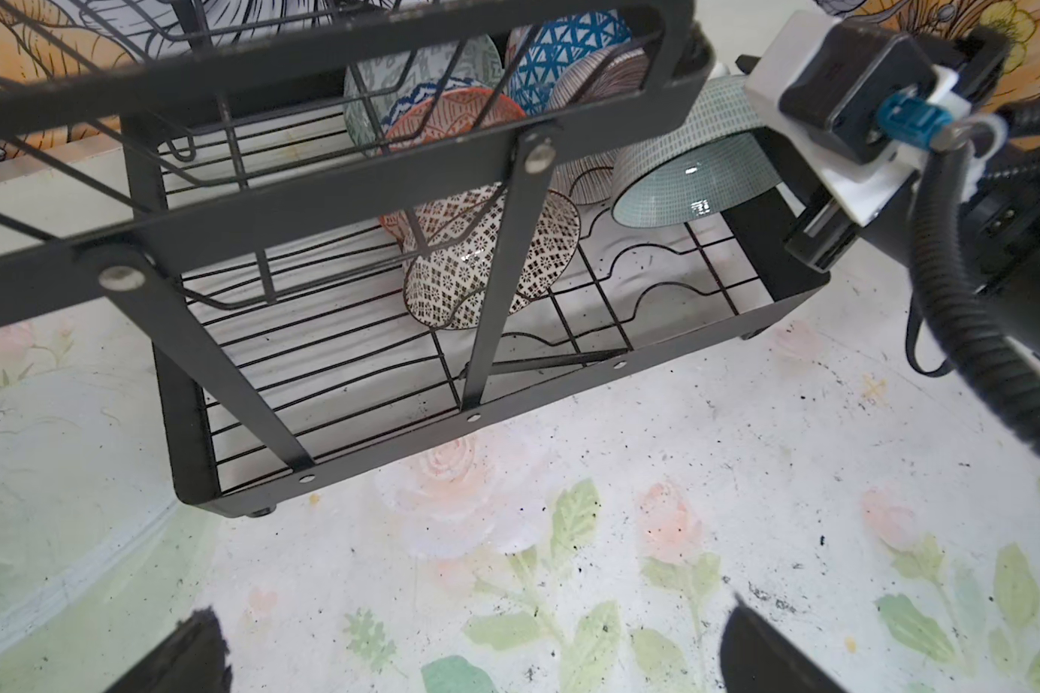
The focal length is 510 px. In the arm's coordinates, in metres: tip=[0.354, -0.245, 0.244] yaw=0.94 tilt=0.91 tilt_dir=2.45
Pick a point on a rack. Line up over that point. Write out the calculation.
Rack: at (194, 419)
Going straight down, the gripper lands at: (442, 620)
Error right in the picture ≈ -0.149 m
Error up in the picture ≈ 0.101 m
Picture right, in the arm's axes = (cos(yaw), sin(yaw)) = (cos(0.94), sin(0.94)) = (0.590, 0.808)
Picture up, in the arm's axes = (-sin(yaw), cos(yaw)) = (-0.808, 0.590)
Move = error right · picture right + error up · picture up = -0.149 · (0.590, 0.808) + 0.101 · (-0.808, 0.590) = (-0.170, -0.061) m
New position = tip + move = (0.354, -0.245) + (-0.170, -0.061) = (0.184, -0.306) m
Distance to move = √((-0.170)² + (-0.061)²) = 0.181 m
Lined up before moving (within 0.02 m)? 0.181 ≥ 0.02, so no
